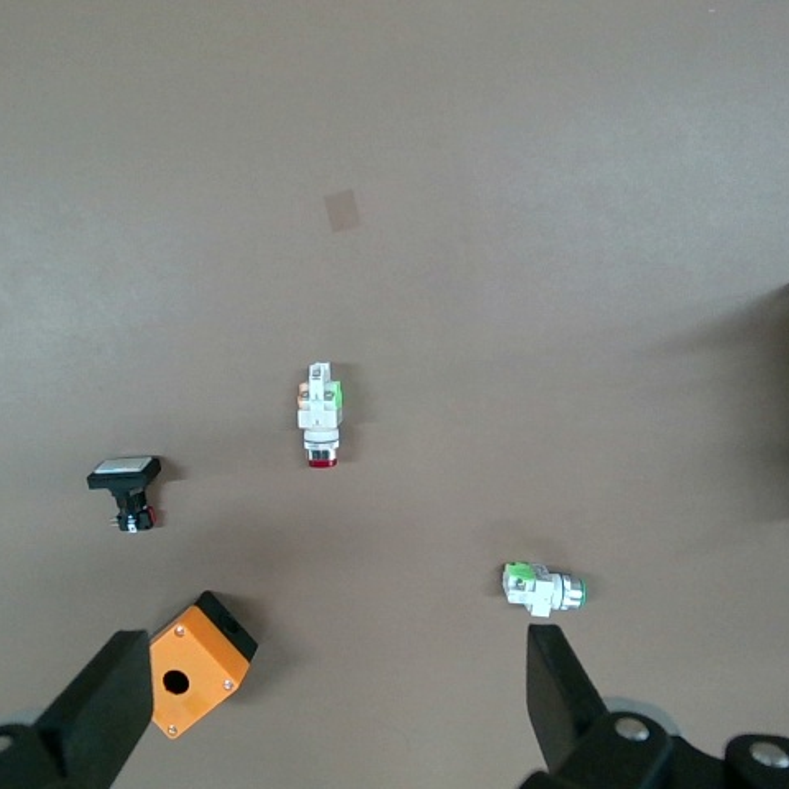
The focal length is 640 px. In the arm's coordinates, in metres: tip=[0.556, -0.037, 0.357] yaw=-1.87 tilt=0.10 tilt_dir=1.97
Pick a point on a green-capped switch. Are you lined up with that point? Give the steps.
Green-capped switch: pixel (543, 587)
Spot straight below the gripper: (404, 409)
Offset right in the picture: about 0.110 m
Offset up in the picture: about -0.140 m
Picture right, in the arm's axes = (cos(yaw), sin(yaw)) = (cos(-1.87), sin(-1.87)) = (-0.295, -0.956)
Picture up, in the arm's axes = (-sin(yaw), cos(yaw)) = (0.956, -0.295)
Move = offset right * picture right + offset up * picture up = 0.110 * (-0.295, -0.956) + (-0.140) * (0.956, -0.295) = (-0.166, -0.064) m
New position = tip + move = (0.556, -0.037) + (-0.166, -0.064) = (0.390, -0.101) m
Distance to move = sqrt((-0.166)^2 + (-0.064)^2) = 0.178 m
Lined up (within 0.02 m)? 0.178 >= 0.02, so no
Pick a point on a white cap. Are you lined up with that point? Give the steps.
White cap: pixel (125, 489)
Spot straight below the gripper: (404, 409)
Offset right in the picture: about -0.226 m
Offset up in the picture: about -0.058 m
Picture right, in the arm's axes = (cos(yaw), sin(yaw)) = (cos(-1.87), sin(-1.87)) = (-0.295, -0.956)
Picture up, in the arm's axes = (-sin(yaw), cos(yaw)) = (0.956, -0.295)
Move = offset right * picture right + offset up * picture up = -0.226 * (-0.295, -0.956) + (-0.058) * (0.956, -0.295) = (0.011, 0.233) m
New position = tip + move = (0.556, -0.037) + (0.011, 0.233) = (0.567, 0.196) m
Distance to move = sqrt(0.011^2 + 0.233^2) = 0.233 m
Lined up (within 0.02 m)? 0.233 >= 0.02, so no
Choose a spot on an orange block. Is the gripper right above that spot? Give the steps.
Orange block: pixel (198, 664)
Spot straight below the gripper: (404, 409)
Offset right in the picture: about -0.163 m
Offset up in the picture: about -0.193 m
Picture right, in the arm's axes = (cos(yaw), sin(yaw)) = (cos(-1.87), sin(-1.87)) = (-0.295, -0.956)
Picture up, in the arm's axes = (-sin(yaw), cos(yaw)) = (0.956, -0.295)
Move = offset right * picture right + offset up * picture up = -0.163 * (-0.295, -0.956) + (-0.193) * (0.956, -0.295) = (-0.136, 0.213) m
New position = tip + move = (0.556, -0.037) + (-0.136, 0.213) = (0.420, 0.176) m
Distance to move = sqrt((-0.136)^2 + 0.213^2) = 0.253 m
Lined up (within 0.02 m)? 0.253 >= 0.02, so no
